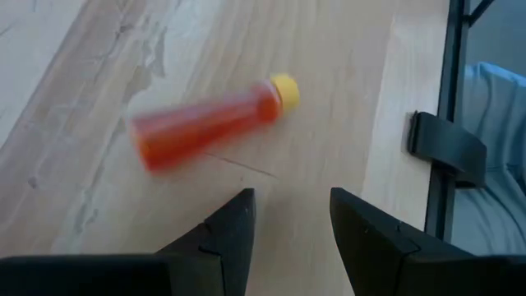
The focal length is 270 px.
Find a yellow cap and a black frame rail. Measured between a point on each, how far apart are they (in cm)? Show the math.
Yellow cap: at (287, 91), depth ≈ 11.7 cm
Black frame rail: at (448, 99), depth ≈ 16.9 cm
Gap in the image plane ≈ 10.8 cm
Depth gap = 16.9 - 11.7 = 5.2 cm
Distance = sqrt(gap in the image plane^2 + depth gap^2) = sqrt(10.8^2 + 5.2^2) = 12.0 cm
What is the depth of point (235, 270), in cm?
7.3
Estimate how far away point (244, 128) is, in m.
0.115
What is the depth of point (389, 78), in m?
0.152
